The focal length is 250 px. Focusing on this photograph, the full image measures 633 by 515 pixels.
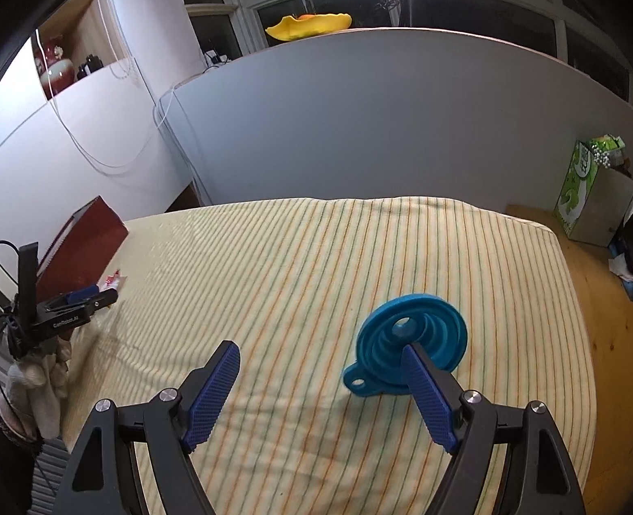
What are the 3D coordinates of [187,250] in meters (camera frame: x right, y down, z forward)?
(-0.154, -0.011, 0.274)

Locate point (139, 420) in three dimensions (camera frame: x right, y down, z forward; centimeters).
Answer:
(-5.8, 5.1, 5.3)

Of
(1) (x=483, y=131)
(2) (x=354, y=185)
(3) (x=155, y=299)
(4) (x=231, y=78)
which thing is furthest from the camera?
(2) (x=354, y=185)

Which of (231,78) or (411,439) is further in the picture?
(231,78)

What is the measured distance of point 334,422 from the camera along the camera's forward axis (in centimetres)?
12.5

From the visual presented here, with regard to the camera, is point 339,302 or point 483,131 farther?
point 483,131

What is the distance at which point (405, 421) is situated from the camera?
4.56 inches

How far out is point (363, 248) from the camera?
0.21 meters

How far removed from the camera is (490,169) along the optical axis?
0.48 metres

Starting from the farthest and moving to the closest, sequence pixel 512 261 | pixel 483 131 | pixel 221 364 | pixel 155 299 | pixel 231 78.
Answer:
1. pixel 231 78
2. pixel 483 131
3. pixel 155 299
4. pixel 512 261
5. pixel 221 364

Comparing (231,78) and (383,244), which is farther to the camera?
(231,78)

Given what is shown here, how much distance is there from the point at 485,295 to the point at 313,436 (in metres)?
0.15

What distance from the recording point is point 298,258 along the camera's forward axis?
0.718 feet

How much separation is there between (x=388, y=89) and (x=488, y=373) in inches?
21.09

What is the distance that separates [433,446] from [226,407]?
0.14 m

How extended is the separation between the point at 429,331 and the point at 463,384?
0.04 metres

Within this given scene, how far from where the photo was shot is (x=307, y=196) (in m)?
0.72

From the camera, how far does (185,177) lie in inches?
28.57

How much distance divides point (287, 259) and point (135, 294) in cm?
20.7

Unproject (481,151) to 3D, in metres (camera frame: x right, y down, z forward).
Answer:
(0.385, -0.259, 0.462)

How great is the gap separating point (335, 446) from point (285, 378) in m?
0.06

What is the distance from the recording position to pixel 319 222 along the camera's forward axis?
0.24m

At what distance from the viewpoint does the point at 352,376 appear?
0.13 meters
